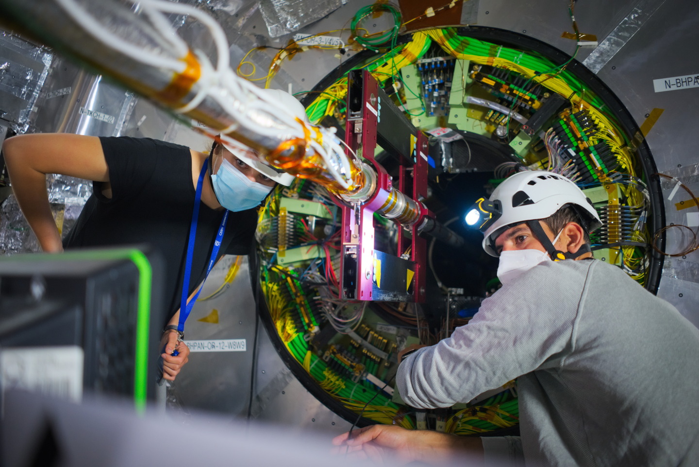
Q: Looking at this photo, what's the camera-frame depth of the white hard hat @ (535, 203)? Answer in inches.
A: 43.3 inches
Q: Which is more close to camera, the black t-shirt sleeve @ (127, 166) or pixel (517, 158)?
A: The black t-shirt sleeve @ (127, 166)
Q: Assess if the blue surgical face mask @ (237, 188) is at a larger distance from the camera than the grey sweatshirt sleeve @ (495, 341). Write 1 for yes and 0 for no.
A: 1
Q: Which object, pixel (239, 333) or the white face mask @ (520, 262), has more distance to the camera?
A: Pixel (239, 333)
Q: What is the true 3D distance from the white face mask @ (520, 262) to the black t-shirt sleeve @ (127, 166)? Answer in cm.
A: 82.4 centimetres
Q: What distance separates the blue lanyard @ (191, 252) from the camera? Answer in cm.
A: 113.9 centimetres
